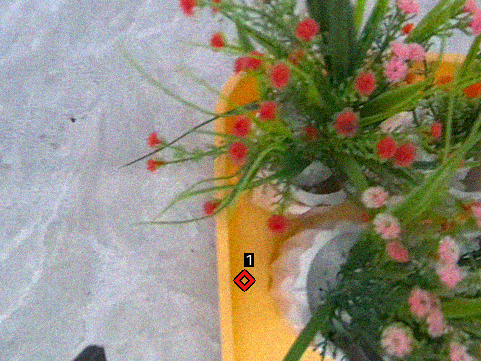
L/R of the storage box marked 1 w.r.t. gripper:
Right.
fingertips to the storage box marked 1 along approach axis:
5.7 inches.
